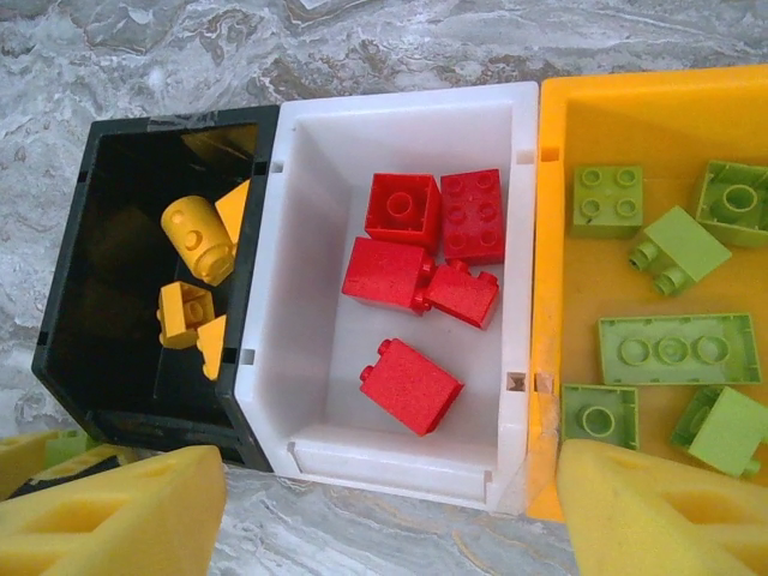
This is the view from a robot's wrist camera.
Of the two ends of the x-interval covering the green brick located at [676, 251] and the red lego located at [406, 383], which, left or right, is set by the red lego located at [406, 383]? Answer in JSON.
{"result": "left"}
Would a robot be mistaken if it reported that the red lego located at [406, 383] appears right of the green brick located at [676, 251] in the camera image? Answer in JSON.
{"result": "yes"}
